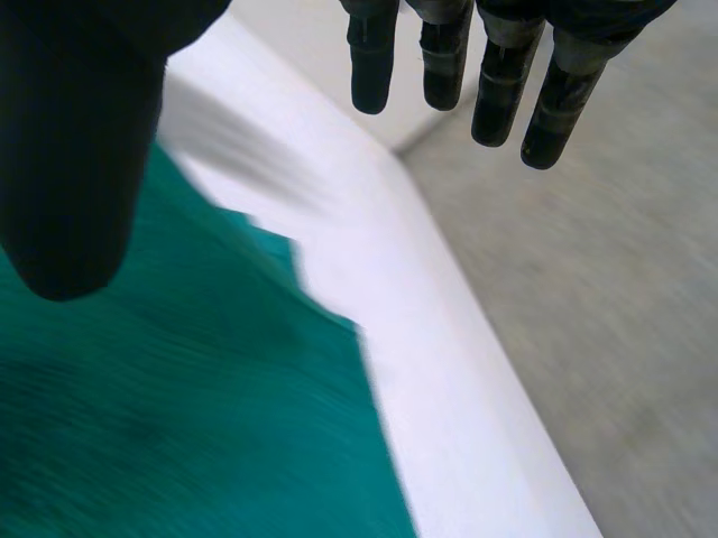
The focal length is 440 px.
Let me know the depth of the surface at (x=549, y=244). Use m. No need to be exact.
0.65 m

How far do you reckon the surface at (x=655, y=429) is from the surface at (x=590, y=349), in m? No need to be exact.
0.11 m

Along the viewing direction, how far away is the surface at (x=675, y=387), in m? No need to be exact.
0.50 m

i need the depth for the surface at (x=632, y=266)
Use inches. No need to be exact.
22 in

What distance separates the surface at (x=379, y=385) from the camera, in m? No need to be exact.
0.31 m

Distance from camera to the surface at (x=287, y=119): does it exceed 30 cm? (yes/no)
yes

